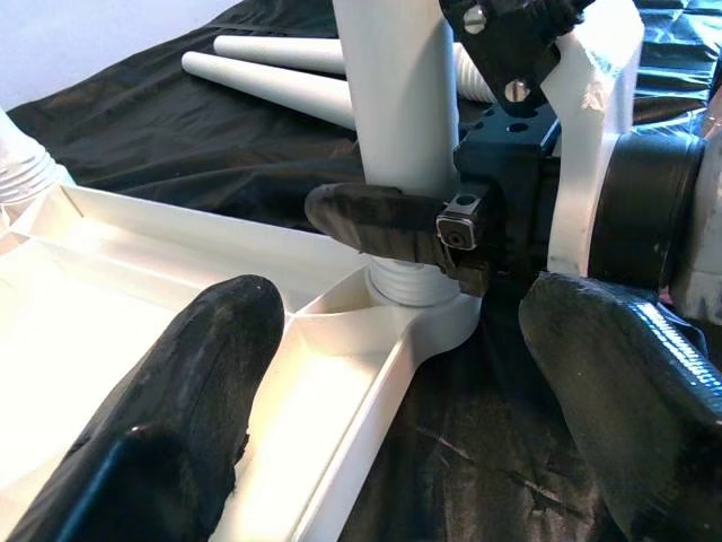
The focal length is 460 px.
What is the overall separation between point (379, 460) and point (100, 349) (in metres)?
0.154

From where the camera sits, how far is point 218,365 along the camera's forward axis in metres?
0.069

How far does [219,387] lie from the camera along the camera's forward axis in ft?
0.225

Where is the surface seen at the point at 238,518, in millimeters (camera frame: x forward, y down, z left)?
(164, 90, 46)

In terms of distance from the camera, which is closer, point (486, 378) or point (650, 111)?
point (486, 378)

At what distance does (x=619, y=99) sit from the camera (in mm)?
108

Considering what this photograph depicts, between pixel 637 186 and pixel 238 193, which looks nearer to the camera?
pixel 637 186

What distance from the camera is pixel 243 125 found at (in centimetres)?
39.5

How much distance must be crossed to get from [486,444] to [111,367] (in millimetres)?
179

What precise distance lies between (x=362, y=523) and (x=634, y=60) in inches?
6.52

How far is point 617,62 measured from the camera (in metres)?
0.101

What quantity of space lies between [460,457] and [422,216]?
0.314ft

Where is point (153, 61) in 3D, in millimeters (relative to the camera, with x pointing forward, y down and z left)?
(560, -253, 260)

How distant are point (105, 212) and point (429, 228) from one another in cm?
24.3

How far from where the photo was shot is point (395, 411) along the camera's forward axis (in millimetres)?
185

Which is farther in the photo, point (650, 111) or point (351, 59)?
point (650, 111)

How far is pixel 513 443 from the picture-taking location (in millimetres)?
174

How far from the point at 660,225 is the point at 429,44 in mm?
76

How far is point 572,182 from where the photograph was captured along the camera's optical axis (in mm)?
114

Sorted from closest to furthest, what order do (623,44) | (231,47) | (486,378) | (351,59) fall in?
1. (623,44)
2. (351,59)
3. (486,378)
4. (231,47)

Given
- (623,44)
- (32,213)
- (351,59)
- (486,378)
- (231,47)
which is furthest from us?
(231,47)

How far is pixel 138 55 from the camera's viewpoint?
568mm

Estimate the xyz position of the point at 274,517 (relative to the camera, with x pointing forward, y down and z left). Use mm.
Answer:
(162, 88, 32)
